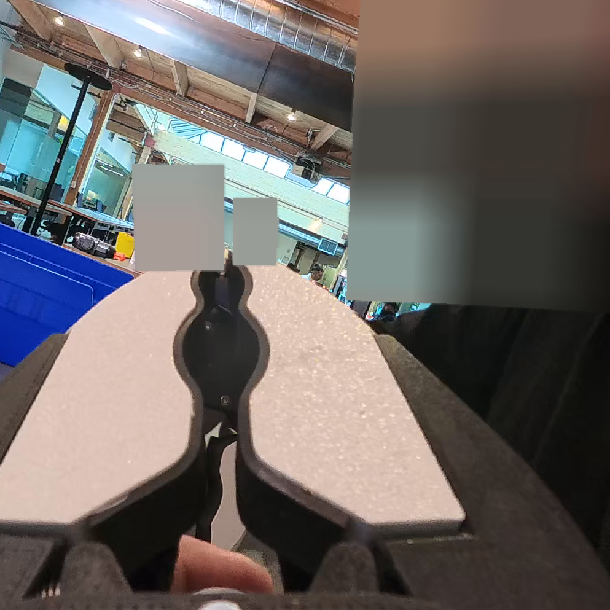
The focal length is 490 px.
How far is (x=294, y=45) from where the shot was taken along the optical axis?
12.398ft

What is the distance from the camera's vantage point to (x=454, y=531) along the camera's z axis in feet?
0.222

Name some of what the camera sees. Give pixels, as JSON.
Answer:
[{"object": "thin dark screw", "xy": [227, 266]}]

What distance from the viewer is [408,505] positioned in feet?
0.227

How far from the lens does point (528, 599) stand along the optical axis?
2.44 inches

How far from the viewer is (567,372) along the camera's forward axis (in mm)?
323

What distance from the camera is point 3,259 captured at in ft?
1.344

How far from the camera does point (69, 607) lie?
48mm
